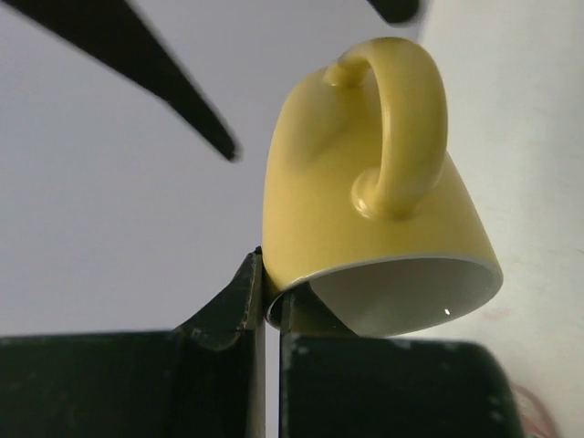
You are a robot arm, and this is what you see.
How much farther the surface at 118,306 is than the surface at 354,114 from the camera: 487 millimetres.
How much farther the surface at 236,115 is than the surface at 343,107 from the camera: 470 millimetres.
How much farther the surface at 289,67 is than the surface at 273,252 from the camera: 483 millimetres.
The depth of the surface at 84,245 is 585 millimetres.
